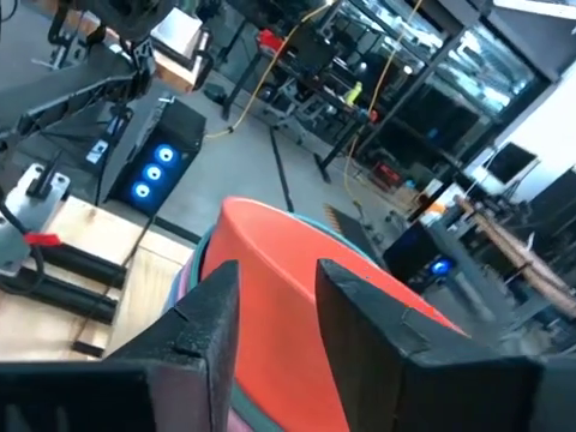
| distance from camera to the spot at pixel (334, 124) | 4.23 meters |
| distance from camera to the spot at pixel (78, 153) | 1.58 meters |
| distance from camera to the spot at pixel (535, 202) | 3.32 meters |
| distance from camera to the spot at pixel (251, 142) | 3.63 meters |
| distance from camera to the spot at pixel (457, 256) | 2.79 meters |
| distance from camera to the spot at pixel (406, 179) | 4.46 meters |
